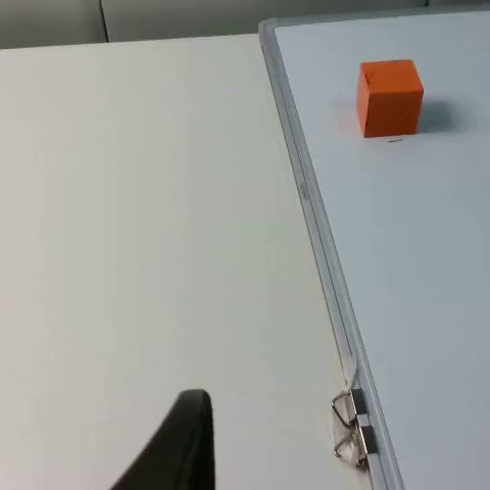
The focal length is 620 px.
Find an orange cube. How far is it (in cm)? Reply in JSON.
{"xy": [390, 91], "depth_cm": 56.1}
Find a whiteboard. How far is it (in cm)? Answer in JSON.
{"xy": [446, 213], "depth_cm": 53.7}
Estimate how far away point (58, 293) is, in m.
0.492
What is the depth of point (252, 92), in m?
0.667
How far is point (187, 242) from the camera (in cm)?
52.6
